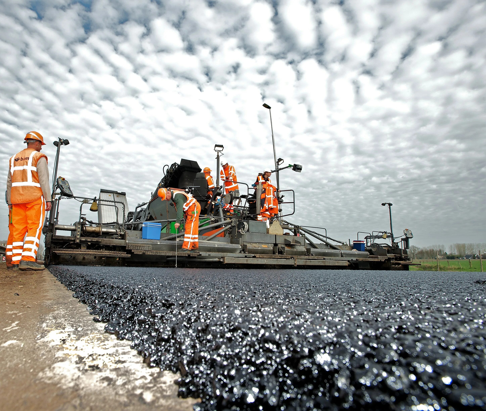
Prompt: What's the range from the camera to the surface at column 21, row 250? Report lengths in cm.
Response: 434.2 centimetres

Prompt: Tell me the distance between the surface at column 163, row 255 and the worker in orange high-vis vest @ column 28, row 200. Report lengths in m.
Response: 2.215 metres

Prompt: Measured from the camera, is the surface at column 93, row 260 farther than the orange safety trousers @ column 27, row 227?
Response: yes

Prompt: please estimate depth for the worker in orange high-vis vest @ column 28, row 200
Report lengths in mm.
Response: 4328 millimetres

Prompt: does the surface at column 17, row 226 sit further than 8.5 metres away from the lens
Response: no

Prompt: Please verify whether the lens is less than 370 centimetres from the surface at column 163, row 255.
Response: no

